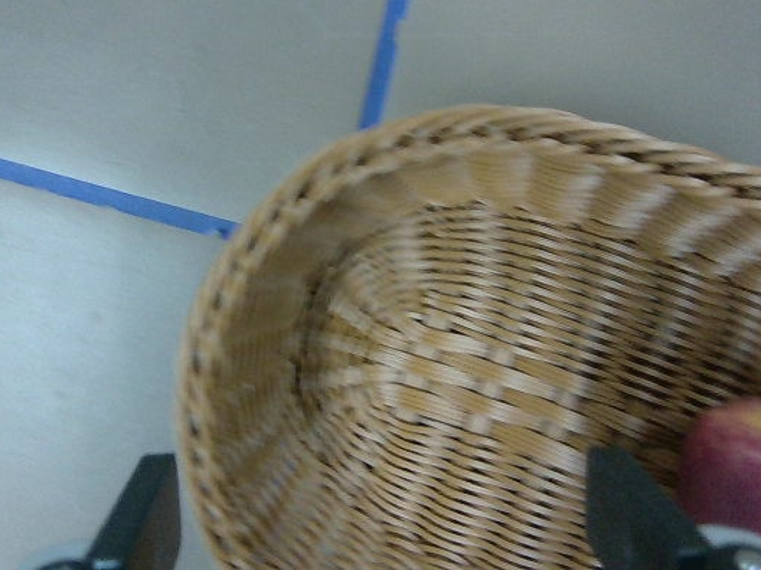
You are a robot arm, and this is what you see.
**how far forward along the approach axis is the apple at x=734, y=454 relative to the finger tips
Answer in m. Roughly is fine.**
Approx. 0.10 meters.

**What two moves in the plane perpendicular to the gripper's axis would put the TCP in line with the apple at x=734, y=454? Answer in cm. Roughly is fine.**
Shift 15 centimeters right and 5 centimeters down.

